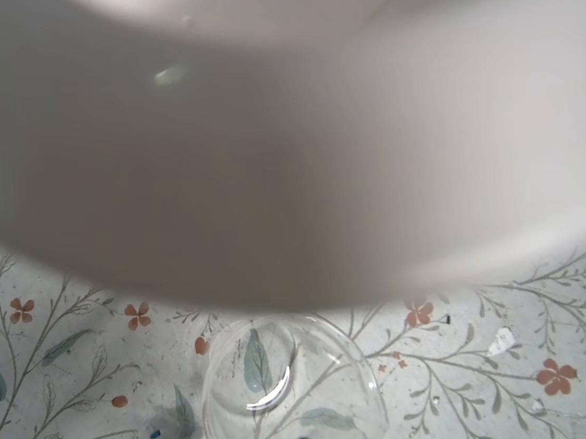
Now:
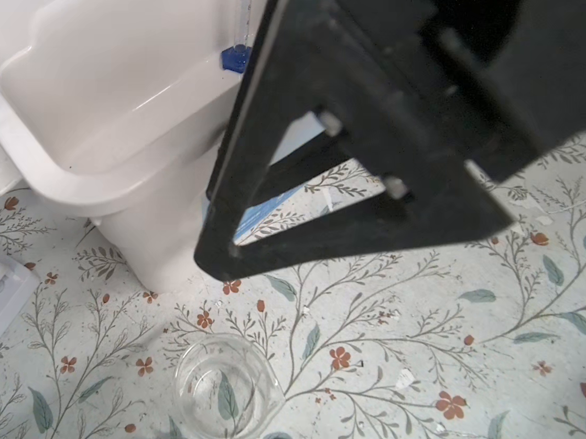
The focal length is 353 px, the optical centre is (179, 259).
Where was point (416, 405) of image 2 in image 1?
[511, 376]
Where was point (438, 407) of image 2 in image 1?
[540, 380]
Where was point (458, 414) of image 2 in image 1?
[564, 388]
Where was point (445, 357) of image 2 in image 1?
[561, 313]
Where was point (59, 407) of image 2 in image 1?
[14, 371]
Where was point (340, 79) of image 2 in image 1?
moved
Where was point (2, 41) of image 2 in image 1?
out of view
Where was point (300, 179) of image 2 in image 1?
moved
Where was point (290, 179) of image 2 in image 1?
moved
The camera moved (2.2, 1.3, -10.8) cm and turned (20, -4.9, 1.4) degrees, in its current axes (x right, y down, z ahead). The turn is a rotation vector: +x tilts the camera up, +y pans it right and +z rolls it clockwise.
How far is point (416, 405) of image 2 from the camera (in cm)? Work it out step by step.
Same point in image 1: (511, 376)
Lens distortion: small, but non-square pixels can throw off triangulation
Depth by eye ~ 24.3 cm
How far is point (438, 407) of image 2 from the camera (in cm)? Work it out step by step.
Same point in image 1: (540, 380)
Lens distortion: small, but non-square pixels can throw off triangulation
Depth by eye ~ 24.1 cm
